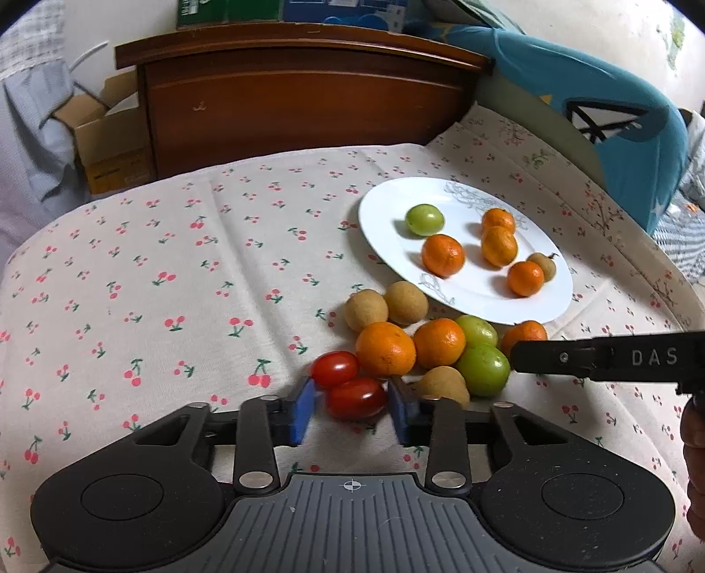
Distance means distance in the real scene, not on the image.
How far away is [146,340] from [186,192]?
0.174m

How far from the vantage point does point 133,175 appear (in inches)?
16.62

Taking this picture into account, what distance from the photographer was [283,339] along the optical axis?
18.8cm

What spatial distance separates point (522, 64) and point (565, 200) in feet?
0.657

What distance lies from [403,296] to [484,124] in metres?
0.354

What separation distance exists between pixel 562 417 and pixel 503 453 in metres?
0.143

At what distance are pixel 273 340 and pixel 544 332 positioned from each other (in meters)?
0.166

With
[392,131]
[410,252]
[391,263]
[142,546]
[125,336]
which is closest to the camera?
[142,546]

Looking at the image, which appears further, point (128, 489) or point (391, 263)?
point (391, 263)

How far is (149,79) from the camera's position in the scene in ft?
0.804

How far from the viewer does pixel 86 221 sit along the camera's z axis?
0.758ft

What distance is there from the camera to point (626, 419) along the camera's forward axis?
169 millimetres

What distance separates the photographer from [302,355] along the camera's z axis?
0.597 feet

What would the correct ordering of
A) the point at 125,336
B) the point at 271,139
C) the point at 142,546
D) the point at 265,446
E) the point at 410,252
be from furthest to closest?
1. the point at 271,139
2. the point at 410,252
3. the point at 125,336
4. the point at 265,446
5. the point at 142,546

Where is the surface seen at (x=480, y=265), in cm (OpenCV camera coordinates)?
(10.6, -3.3, 26.0)

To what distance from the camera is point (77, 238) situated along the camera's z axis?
21.6 cm

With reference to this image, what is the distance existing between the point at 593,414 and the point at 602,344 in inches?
4.19

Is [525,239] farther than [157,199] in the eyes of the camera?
Yes

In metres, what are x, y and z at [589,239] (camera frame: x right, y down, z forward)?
(0.275, -0.075, 0.307)

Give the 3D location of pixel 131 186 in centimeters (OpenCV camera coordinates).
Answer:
(-36.9, -19.6, 43.1)

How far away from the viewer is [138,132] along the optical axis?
37.4 cm

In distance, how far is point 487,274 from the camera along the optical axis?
25.2 centimetres

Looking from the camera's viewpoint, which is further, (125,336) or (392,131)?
(392,131)
